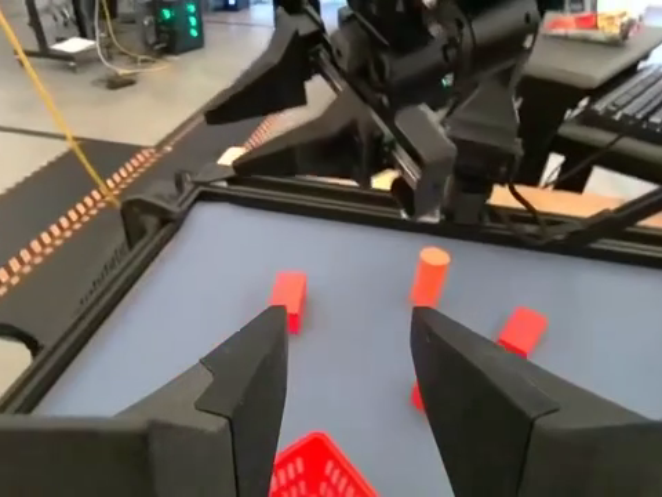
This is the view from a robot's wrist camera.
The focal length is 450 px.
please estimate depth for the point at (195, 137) 2712 mm
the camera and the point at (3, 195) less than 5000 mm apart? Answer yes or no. yes
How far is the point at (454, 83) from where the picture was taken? 263 mm
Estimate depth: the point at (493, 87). 499 mm
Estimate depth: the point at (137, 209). 550 mm
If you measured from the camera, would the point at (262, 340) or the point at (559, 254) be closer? the point at (262, 340)
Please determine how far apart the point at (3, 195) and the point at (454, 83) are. 2473 mm
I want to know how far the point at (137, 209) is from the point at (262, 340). 524 mm
